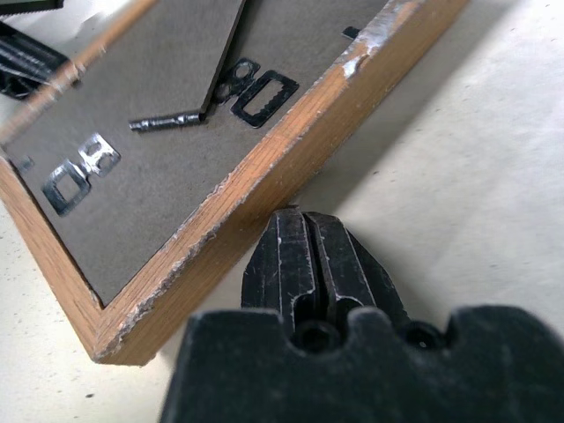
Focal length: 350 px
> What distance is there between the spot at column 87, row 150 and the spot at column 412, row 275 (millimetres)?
about 136 millimeters
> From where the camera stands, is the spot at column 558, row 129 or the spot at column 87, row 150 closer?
the spot at column 558, row 129
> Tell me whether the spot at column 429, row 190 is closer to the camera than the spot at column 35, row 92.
yep
